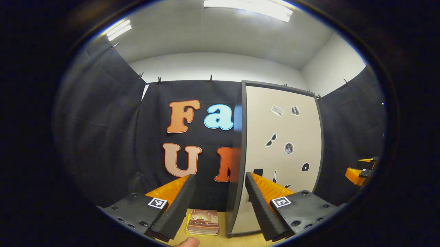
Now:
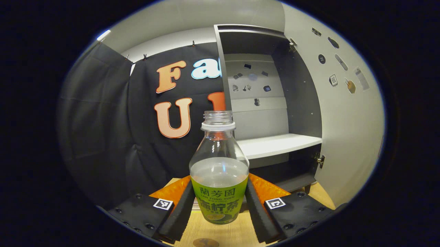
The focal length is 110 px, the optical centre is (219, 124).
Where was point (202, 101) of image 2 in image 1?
[211, 153]
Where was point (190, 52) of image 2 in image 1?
[206, 90]
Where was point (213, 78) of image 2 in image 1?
[225, 130]
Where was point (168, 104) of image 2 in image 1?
[177, 147]
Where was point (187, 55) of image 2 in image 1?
[203, 92]
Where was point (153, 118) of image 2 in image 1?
[160, 154]
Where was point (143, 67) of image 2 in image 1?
[156, 93]
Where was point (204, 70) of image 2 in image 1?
[217, 119]
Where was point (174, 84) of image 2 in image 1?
[185, 128]
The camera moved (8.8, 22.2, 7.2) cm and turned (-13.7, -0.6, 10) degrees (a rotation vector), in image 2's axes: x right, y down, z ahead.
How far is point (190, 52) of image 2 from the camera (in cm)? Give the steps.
Same point in image 1: (206, 90)
Lens distortion: too large to triangulate
Depth: about 77.4 cm
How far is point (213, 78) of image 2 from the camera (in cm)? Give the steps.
Same point in image 1: (225, 130)
Lens distortion: too large to triangulate
Depth: about 72.8 cm
